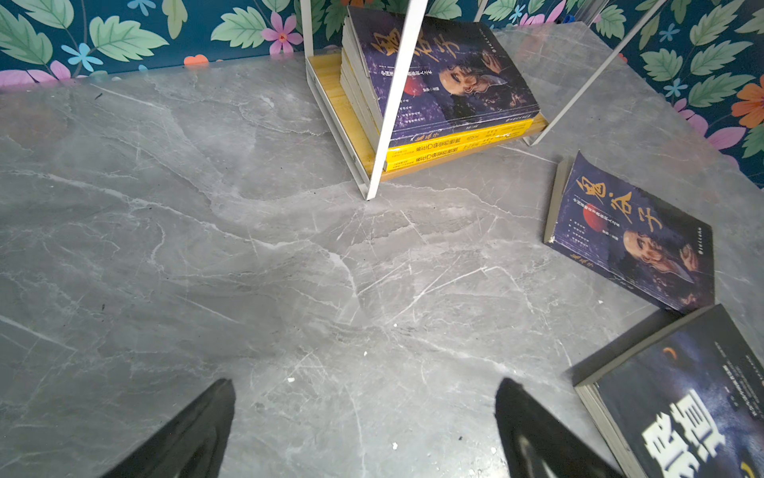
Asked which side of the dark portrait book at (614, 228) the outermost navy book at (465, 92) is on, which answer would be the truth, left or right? left
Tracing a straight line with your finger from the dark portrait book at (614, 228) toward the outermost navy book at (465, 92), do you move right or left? left
